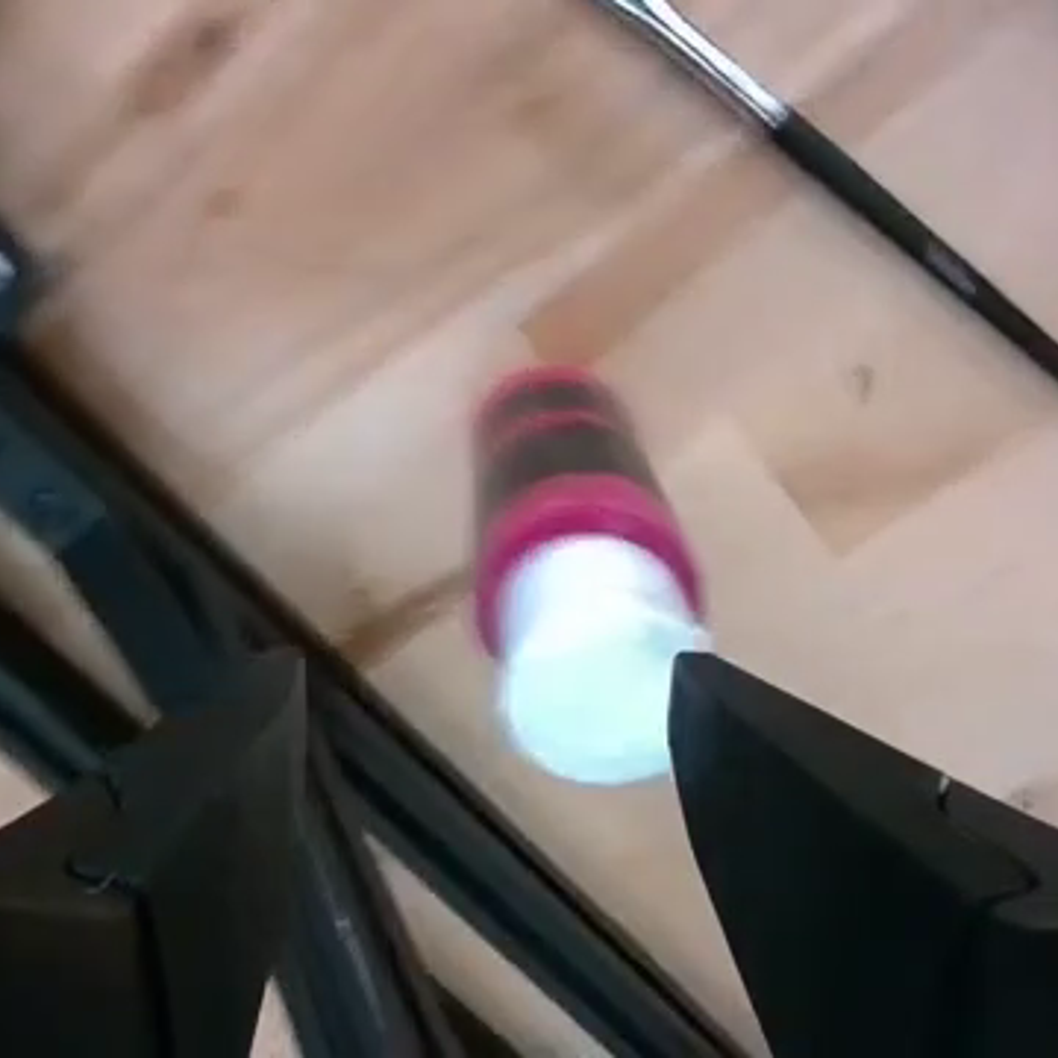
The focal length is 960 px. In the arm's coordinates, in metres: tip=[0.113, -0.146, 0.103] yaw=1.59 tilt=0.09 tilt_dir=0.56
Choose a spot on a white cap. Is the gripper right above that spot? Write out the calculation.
White cap: pixel (574, 574)
Where the gripper would land: (419, 416)
Gap right in the picture: about 0.015 m
Gap up in the picture: about 0.006 m (as if seen from straight overhead; perspective puts the point's pixel below the landing spot)
Picture right, in the arm's axes = (cos(yaw), sin(yaw)) = (cos(1.59), sin(1.59)) = (-0.019, 1.000)
Picture up, in the arm's axes = (-sin(yaw), cos(yaw)) = (-1.000, -0.019)
Move = gap right * picture right + gap up * picture up = 0.015 * (-0.019, 1.000) + 0.006 * (-1.000, -0.019) = (-0.006, 0.015) m
Target = tip + move = (0.113, -0.146) + (-0.006, 0.015) = (0.107, -0.131) m
Distance to move = sqrt((-0.006)^2 + 0.015^2) = 0.016 m
Lined up (within 0.02 m)? 0.016 < 0.02, so yes
